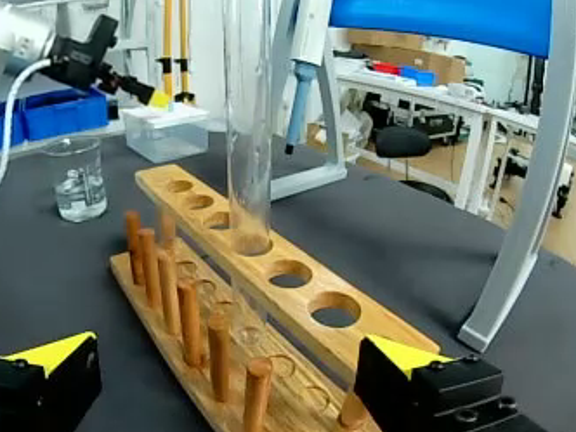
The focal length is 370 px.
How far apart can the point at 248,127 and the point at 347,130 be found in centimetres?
278.3

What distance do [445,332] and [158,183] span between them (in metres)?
0.241

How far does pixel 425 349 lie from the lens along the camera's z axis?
4.74 inches

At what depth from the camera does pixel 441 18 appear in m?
0.239

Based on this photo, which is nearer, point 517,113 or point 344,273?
point 344,273

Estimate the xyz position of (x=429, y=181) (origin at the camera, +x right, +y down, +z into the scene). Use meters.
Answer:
(0.896, -0.212, 2.180)

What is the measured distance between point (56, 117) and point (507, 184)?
3.293 metres

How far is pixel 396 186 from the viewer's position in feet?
1.609

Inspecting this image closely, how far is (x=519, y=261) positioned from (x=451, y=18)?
18.2cm

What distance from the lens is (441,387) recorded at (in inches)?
2.67

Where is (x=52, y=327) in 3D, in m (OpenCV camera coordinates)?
(-0.169, 0.084, 0.219)

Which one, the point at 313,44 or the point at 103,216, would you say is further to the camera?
the point at 103,216

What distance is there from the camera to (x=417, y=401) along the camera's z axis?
0.073 metres

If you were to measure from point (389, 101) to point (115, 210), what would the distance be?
3.144m

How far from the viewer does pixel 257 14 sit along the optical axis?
13.4cm

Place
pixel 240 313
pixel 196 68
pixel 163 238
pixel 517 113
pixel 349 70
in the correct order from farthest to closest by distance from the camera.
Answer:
pixel 196 68 > pixel 349 70 > pixel 517 113 > pixel 163 238 > pixel 240 313

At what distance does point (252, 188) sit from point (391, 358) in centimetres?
10.7

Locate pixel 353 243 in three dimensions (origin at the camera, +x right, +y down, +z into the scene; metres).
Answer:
(0.064, 0.027, 0.356)

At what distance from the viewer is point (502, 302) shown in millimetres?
221

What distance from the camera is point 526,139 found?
3073mm

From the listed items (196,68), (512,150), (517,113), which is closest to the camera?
(517,113)

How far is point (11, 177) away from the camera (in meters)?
0.453

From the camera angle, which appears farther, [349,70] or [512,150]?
[512,150]
